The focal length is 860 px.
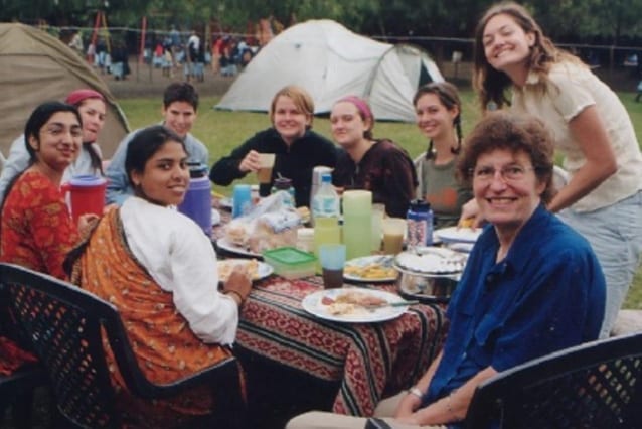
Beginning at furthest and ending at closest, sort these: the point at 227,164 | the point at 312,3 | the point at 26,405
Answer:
the point at 312,3
the point at 227,164
the point at 26,405

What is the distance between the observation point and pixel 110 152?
9.55 m

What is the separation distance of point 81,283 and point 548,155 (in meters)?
1.57

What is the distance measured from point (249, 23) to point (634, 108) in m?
10.7

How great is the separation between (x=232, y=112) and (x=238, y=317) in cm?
1436

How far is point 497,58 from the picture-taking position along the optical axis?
3465 millimetres

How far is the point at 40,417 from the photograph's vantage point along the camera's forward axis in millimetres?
4066

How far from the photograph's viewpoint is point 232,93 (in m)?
17.4

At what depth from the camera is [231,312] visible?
2.83m

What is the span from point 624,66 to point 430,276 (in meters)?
30.4

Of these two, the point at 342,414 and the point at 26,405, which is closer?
the point at 342,414

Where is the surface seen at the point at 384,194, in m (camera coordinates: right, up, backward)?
(0.32, 0.10, -4.27)

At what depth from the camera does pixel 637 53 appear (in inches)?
1156

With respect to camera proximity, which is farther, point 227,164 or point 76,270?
point 227,164

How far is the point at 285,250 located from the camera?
336cm

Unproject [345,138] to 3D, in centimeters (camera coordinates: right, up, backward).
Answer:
(13, 39, -437)

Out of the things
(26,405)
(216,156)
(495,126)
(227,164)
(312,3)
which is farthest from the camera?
(312,3)

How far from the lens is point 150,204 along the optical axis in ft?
9.20

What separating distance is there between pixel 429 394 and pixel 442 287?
1.45 ft

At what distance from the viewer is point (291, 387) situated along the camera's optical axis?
405 centimetres

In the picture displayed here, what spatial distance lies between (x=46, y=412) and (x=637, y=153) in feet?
9.59

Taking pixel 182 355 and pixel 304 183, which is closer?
pixel 182 355

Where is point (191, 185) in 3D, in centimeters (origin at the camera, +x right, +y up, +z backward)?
(-56, 13, -376)
